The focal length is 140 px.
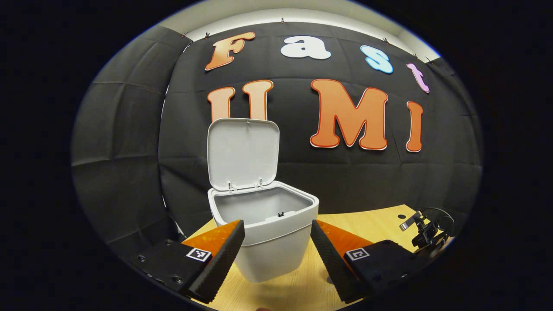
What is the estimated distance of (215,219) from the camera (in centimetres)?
19.2

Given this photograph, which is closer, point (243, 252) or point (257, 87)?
point (243, 252)

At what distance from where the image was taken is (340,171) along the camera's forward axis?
553 millimetres

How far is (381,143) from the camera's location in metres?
0.472

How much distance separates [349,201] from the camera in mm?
592

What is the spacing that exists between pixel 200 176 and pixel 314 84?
766 millimetres

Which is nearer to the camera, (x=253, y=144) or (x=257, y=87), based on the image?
(x=253, y=144)

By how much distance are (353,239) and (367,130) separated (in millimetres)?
540

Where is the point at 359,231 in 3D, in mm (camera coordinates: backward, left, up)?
(-445, -374, -381)

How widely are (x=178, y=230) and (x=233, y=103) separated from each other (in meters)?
0.977

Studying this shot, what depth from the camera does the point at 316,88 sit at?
1.537 feet

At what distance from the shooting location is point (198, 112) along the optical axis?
60.5 cm

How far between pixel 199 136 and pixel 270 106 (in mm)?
410

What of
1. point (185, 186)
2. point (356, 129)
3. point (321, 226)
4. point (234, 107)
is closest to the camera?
point (321, 226)

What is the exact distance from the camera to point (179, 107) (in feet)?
1.884

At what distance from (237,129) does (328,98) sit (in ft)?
1.238

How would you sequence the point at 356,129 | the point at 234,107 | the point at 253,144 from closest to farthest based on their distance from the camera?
the point at 253,144 → the point at 356,129 → the point at 234,107

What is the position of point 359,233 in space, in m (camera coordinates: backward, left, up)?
(-0.431, -0.364, -0.383)

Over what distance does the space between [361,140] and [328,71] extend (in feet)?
1.204

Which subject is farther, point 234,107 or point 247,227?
point 234,107

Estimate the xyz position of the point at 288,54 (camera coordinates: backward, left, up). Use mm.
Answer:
(-474, -58, 555)

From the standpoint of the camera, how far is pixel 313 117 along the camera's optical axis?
507 mm

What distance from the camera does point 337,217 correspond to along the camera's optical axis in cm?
59.0
